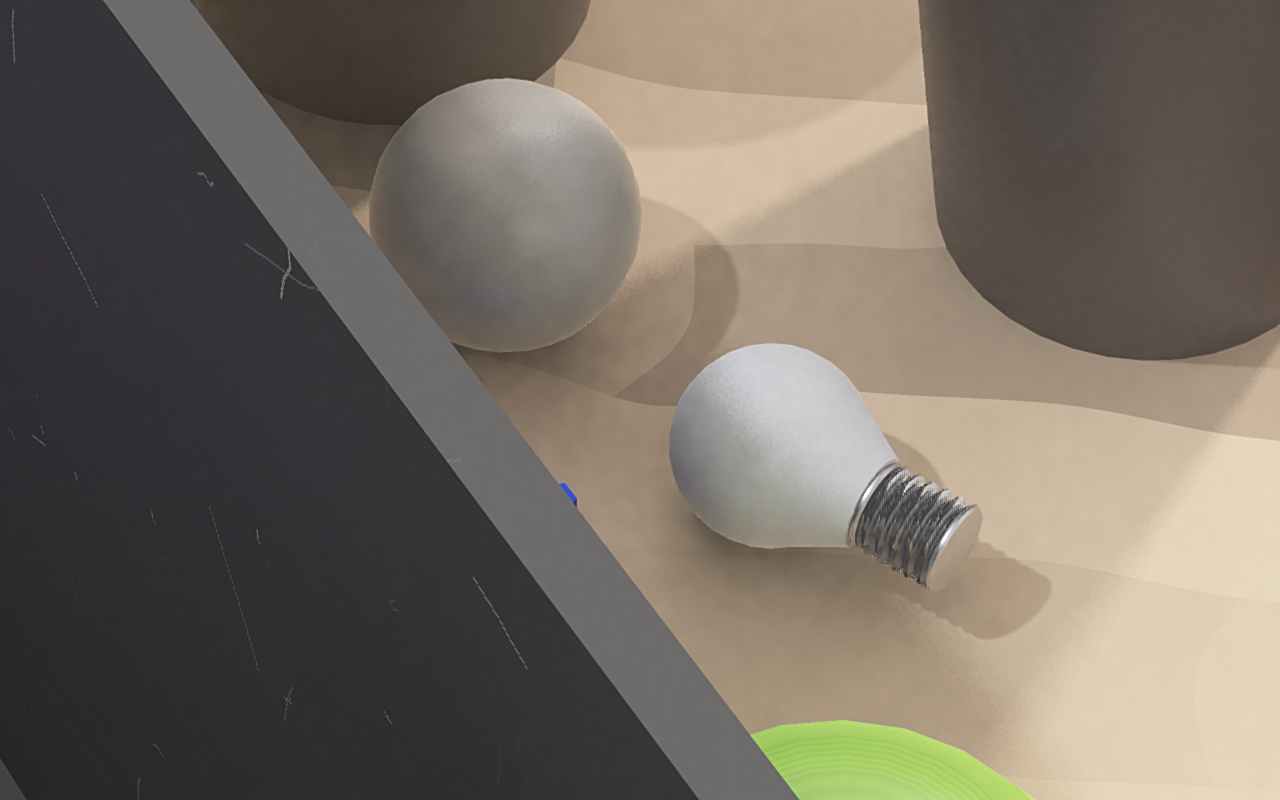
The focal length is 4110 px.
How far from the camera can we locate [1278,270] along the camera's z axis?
1.953 feet

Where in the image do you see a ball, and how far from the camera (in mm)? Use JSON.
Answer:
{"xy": [507, 213], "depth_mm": 578}

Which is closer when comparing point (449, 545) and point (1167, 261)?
point (449, 545)

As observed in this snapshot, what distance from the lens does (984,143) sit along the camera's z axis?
582 millimetres

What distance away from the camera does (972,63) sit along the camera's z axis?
0.57 metres

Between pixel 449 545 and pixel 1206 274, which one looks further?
pixel 1206 274

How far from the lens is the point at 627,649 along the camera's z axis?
0.31 meters

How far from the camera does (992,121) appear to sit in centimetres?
57.6

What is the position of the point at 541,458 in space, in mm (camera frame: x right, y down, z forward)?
(-14, 8, 596)

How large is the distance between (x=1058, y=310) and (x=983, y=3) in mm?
64

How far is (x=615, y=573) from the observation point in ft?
1.03

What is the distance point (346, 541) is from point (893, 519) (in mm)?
220

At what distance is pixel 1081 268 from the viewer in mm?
591

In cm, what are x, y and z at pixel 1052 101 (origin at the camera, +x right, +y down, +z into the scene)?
(5.6, -4.1, 56.1)

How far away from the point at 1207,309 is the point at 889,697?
0.08 m

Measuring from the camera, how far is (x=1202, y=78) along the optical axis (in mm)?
547

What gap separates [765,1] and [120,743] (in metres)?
0.21

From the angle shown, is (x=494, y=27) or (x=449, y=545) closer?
(x=449, y=545)
